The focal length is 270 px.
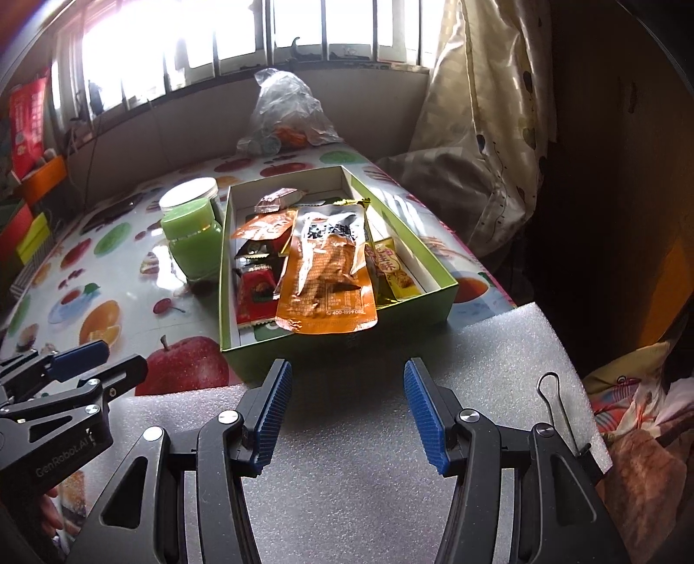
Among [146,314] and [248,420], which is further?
[146,314]

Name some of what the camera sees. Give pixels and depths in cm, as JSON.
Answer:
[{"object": "foam sheet", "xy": [391, 369], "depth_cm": 15.6}, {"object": "plastic bag", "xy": [282, 113], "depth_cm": 44.0}, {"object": "green jar", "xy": [195, 242], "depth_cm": 19.8}, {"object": "big orange pouch", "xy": [328, 277], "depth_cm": 15.7}]

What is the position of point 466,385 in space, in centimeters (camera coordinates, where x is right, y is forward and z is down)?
(7.2, 14.1, 5.3)

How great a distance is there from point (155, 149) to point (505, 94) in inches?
34.55

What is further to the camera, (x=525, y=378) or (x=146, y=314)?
(x=146, y=314)

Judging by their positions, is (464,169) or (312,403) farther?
(464,169)

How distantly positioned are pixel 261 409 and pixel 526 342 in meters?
0.173

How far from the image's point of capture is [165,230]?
0.607 feet

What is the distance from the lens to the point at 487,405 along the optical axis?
5.10 inches

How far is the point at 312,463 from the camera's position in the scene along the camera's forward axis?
0.383ft

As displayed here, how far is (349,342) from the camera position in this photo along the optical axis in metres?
0.158

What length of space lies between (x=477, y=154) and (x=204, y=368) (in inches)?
26.75

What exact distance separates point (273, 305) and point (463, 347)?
13.6 cm

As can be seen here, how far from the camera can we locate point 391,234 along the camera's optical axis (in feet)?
0.765

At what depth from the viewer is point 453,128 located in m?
0.583

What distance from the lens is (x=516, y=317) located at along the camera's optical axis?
16.9 cm

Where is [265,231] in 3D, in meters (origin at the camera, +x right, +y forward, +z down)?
(-0.070, 0.222, -0.056)

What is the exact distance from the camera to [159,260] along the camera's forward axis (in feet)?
0.824
